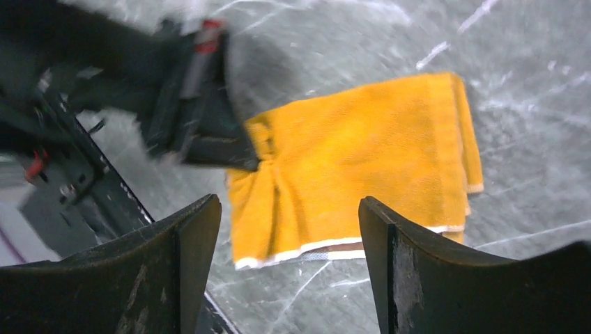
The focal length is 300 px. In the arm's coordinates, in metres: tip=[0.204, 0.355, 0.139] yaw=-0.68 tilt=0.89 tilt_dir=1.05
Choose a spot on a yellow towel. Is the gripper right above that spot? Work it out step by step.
Yellow towel: pixel (376, 140)
Where the gripper would land: (321, 187)
Gap right in the image ≈ 0.046 m
Gap up in the image ≈ 0.040 m
Image right, in the arm's axes = (cos(yaw), sin(yaw)) = (cos(-0.68), sin(-0.68)) = (0.778, -0.629)
Image up, in the arm's axes = (-sin(yaw), cos(yaw)) = (0.629, 0.778)
Move = gap right × image right + gap up × image up = 0.046 × (0.778, -0.629) + 0.040 × (0.629, 0.778) = (0.061, 0.002) m
Target = tip + move = (0.204, 0.355) + (0.061, 0.002) = (0.265, 0.357) m
Length of the move = √(0.061² + 0.002²) = 0.061 m
Lined up (within 0.02 m)? 0.061 ≥ 0.02, so no
